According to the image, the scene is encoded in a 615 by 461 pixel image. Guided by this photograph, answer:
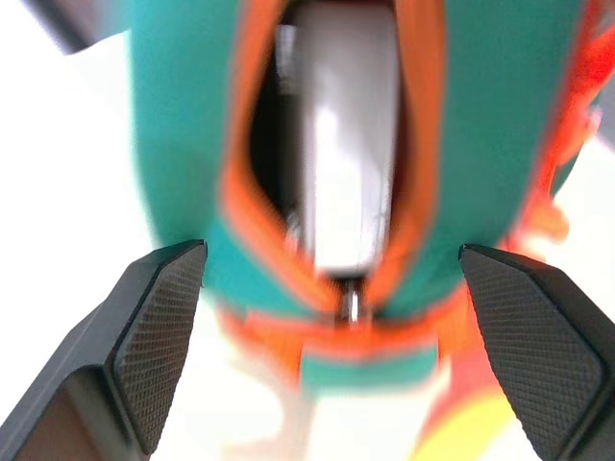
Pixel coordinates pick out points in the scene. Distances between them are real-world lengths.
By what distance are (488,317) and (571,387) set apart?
27 millimetres

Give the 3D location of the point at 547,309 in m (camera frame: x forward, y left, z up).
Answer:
(0.070, -0.045, -0.015)

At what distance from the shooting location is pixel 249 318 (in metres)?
0.117

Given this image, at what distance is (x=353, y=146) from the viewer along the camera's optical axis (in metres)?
0.084

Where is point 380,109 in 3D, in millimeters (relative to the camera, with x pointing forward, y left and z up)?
(80, -15, 26)

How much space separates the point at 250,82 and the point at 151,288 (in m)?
0.048

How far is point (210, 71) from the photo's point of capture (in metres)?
0.079

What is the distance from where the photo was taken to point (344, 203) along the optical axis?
0.089 m

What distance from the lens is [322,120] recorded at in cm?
8.2

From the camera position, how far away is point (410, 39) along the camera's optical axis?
7.3cm

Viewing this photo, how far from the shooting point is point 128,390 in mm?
61

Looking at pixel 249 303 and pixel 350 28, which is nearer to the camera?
pixel 350 28

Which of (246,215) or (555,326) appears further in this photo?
(246,215)

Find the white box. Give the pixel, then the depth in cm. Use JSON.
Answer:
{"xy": [348, 144], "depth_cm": 8.4}

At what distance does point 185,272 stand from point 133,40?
49mm

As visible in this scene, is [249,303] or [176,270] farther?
[249,303]

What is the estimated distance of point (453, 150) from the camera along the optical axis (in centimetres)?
8.3

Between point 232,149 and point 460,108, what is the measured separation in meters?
0.051
